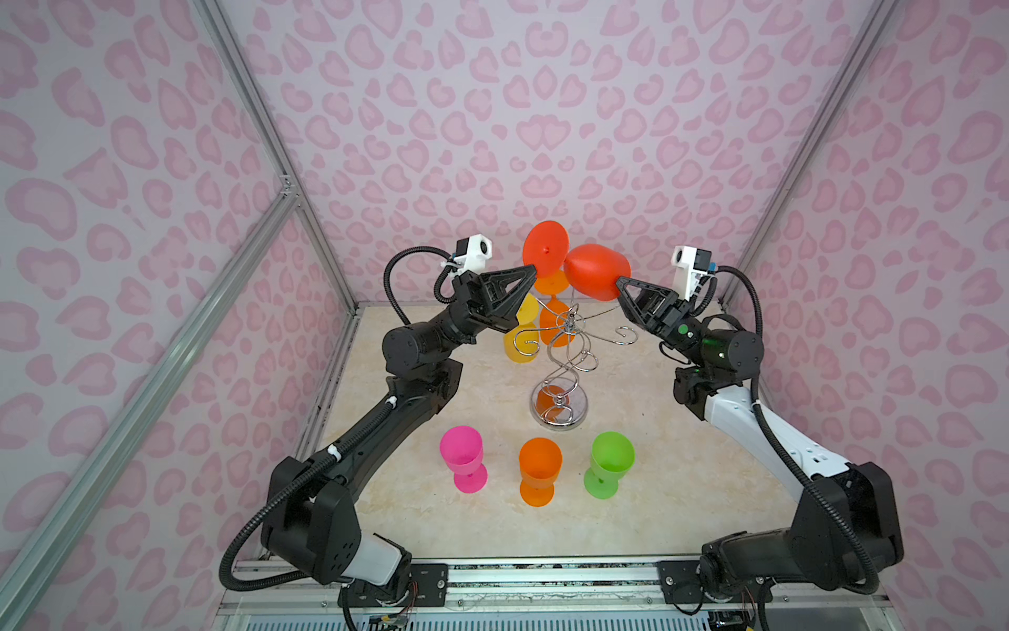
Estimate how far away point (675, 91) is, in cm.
82.7
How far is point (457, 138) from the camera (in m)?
0.894
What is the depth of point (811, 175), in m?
0.908
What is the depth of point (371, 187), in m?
0.971
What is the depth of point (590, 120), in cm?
87.1
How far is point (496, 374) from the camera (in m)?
1.058
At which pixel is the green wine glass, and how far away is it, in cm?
(613, 456), 80.7 cm
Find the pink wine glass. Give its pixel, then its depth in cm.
(461, 447), 79.2 cm
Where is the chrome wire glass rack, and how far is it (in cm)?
(559, 403), 98.4 cm
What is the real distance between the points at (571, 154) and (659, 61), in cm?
24.4
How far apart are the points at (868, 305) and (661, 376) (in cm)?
44.8
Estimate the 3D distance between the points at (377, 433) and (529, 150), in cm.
72.7
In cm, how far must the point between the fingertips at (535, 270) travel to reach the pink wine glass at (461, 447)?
43.4
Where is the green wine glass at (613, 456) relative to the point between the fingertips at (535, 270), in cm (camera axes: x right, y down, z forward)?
17.2, 33.5, 28.2
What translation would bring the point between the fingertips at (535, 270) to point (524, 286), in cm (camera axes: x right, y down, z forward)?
-1.5, 2.2, -0.4
